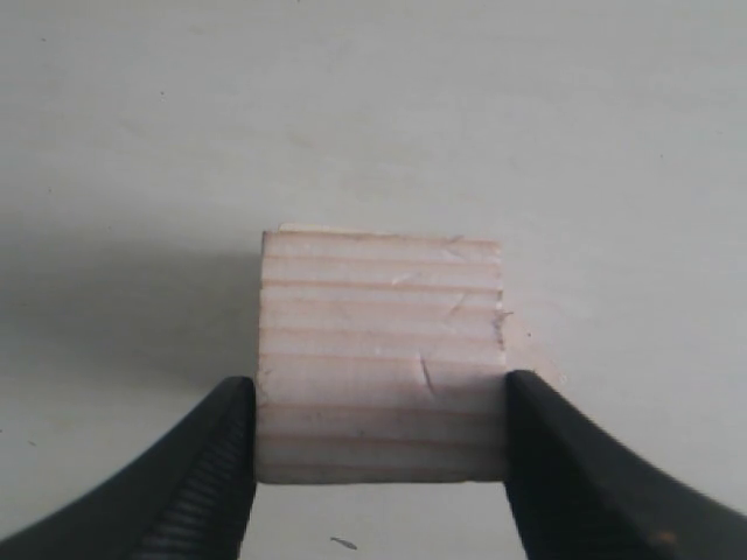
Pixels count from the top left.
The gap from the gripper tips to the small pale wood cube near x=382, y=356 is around 2 centimeters.
